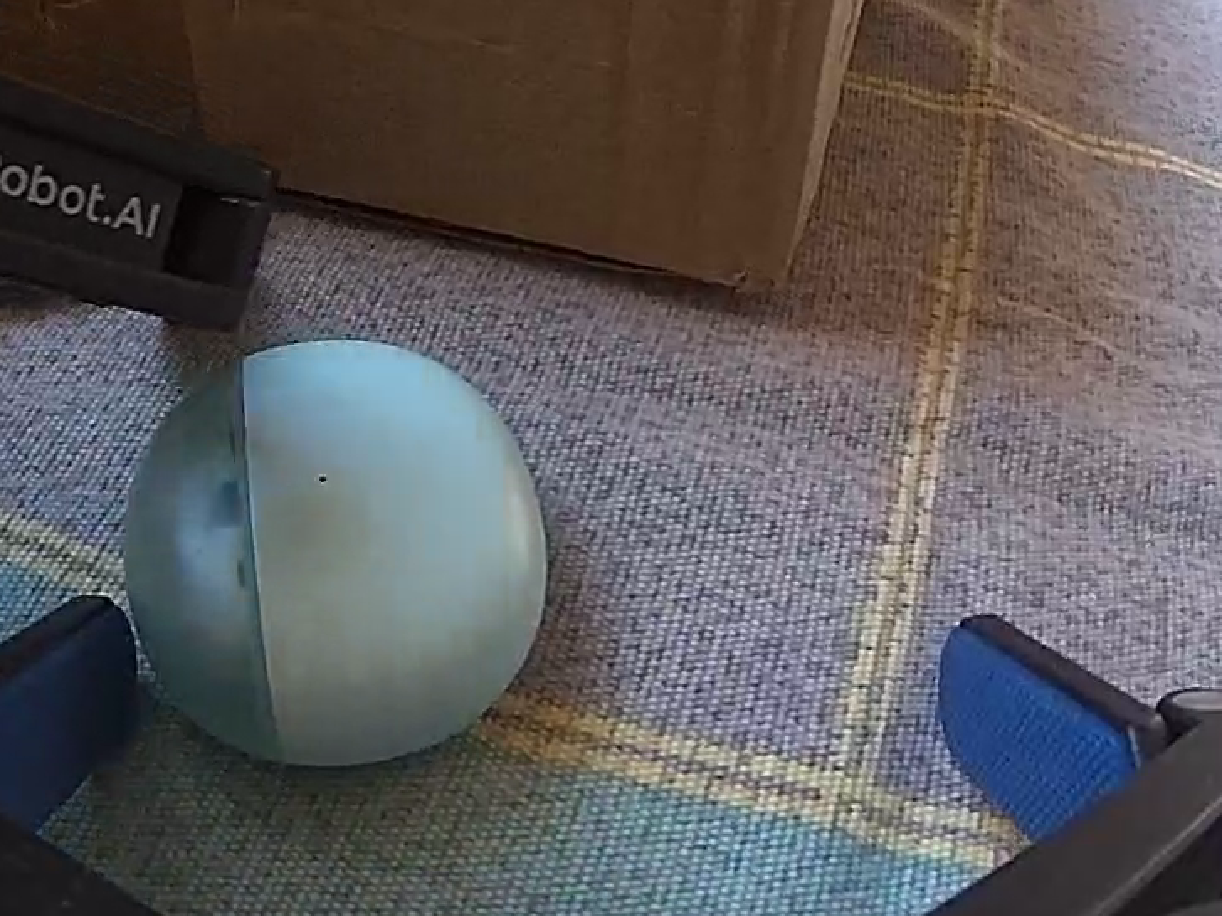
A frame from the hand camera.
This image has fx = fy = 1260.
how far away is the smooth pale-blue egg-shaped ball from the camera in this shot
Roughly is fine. 124 mm.
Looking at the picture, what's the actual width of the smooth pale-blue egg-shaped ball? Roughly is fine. 45 mm.
